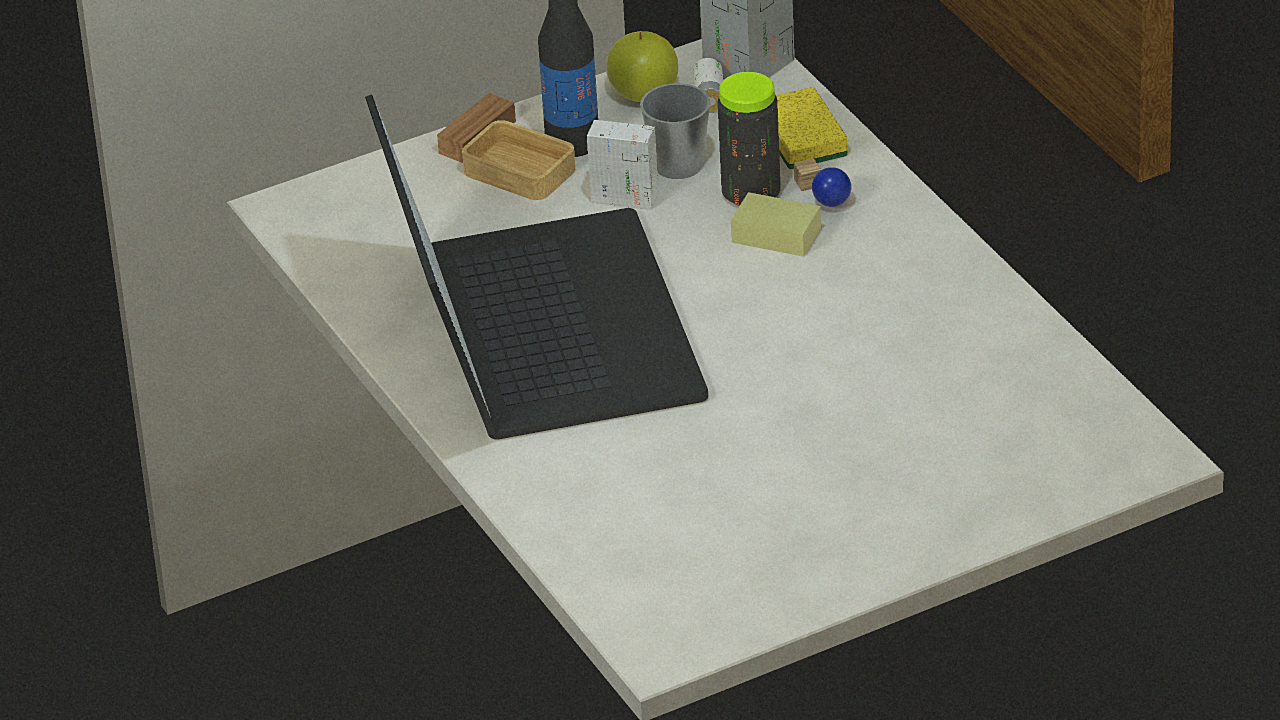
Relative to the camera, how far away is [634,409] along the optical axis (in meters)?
5.052

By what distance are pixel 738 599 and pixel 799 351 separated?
39.8cm

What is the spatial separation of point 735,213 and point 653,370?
26.2cm

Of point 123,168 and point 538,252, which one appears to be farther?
point 123,168

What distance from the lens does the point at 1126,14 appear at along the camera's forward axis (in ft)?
21.835

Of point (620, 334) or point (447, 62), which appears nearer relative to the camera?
point (620, 334)

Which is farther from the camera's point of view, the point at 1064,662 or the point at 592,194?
the point at 1064,662

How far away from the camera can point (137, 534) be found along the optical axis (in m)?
6.293

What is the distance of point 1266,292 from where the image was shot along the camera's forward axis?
259.12 inches

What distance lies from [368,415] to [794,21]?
1271mm

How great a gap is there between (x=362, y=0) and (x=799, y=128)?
0.660 metres

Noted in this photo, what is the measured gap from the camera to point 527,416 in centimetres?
504.5

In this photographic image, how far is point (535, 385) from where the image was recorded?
508.5 centimetres

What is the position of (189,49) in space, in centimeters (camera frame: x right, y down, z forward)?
(-52.1, -35.9, 571.3)

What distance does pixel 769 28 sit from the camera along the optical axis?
5488 mm

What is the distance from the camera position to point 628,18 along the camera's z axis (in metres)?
7.170

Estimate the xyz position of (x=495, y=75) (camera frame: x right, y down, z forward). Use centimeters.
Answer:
(-17.4, -34.3, 595.6)

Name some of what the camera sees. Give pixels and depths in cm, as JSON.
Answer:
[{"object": "tray", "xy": [518, 160], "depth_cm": 541.8}, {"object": "box", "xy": [622, 164], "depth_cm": 531.0}]
